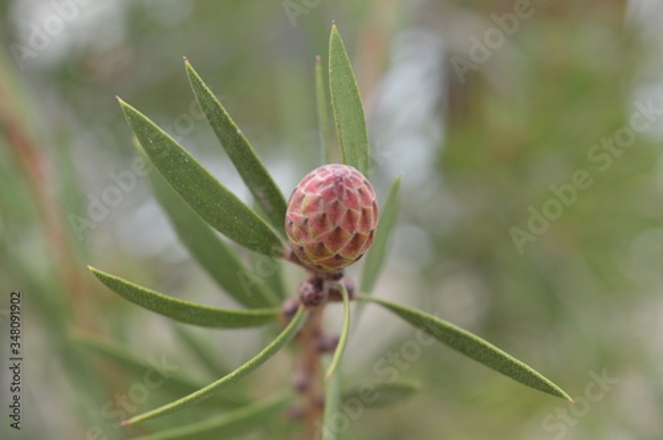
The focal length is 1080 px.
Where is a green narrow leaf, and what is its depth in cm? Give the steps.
Location: (474, 346)
Endpoints: (360, 296), (572, 399)
Apparent size = sqrt((572 - 360)**2 + (399 - 296)**2) = 236 px
Actual size ~ 3.8 cm
Distance = focal length * actual size / apparent size = 1080 * 3.8 / 236 = 17.4 cm
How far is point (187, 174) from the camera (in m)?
0.175
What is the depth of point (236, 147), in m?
0.178
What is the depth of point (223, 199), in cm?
18.0
